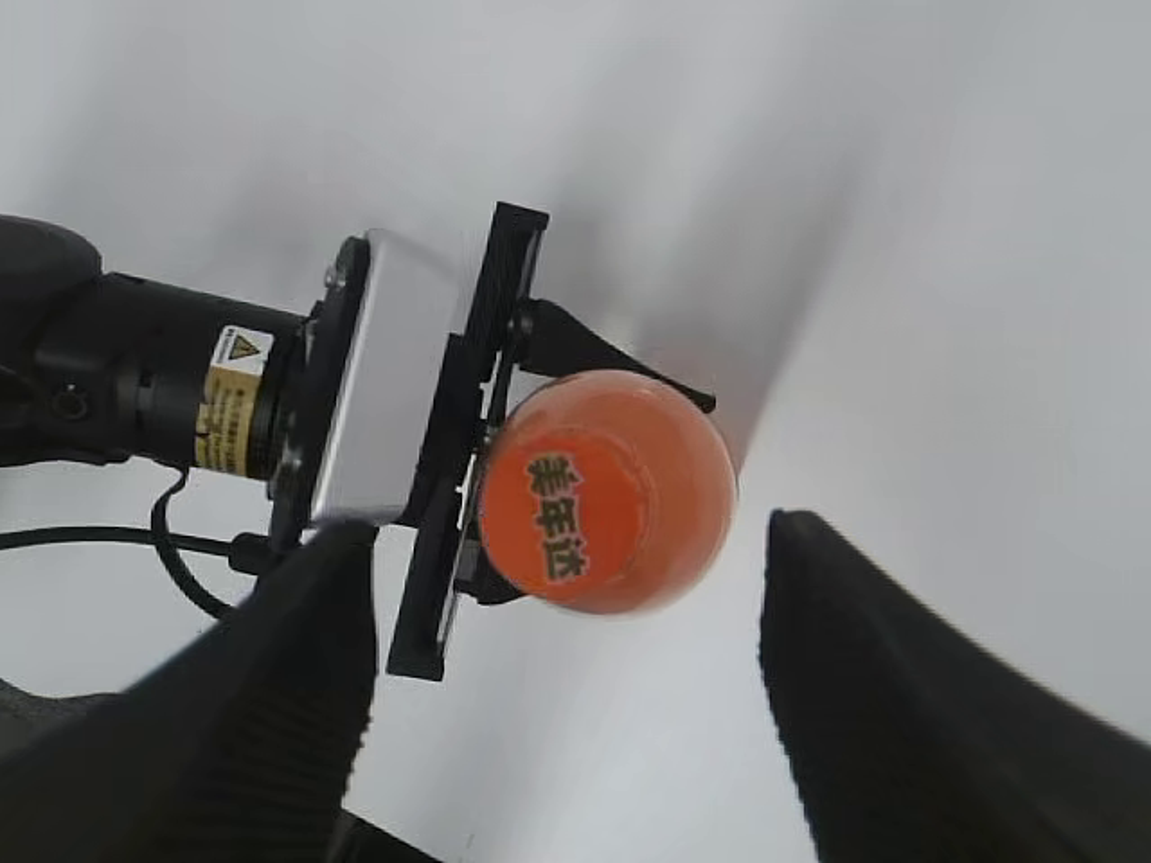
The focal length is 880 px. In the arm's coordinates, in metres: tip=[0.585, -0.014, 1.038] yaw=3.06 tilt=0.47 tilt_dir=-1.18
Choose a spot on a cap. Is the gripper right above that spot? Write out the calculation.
Cap: pixel (562, 506)
Going straight down, the gripper lands at: (606, 545)
Gap right in the picture ~ -0.008 m
Gap up in the picture ~ 0.006 m
Picture right, in the arm's axes = (cos(yaw), sin(yaw)) = (cos(3.06), sin(3.06)) = (-0.997, 0.082)
Picture up, in the arm's axes = (-sin(yaw), cos(yaw)) = (-0.082, -0.997)
Move = gap right * picture right + gap up * picture up = -0.008 * (-0.997, 0.082) + 0.006 * (-0.082, -0.997) = (0.007, -0.007) m
New position = tip + move = (0.585, -0.014) + (0.007, -0.007) = (0.592, -0.021) m
Distance to move = sqrt(0.007**2 + (-0.007)**2) = 0.010 m
Lined up (within 0.02 m)? 0.010 < 0.02, so yes
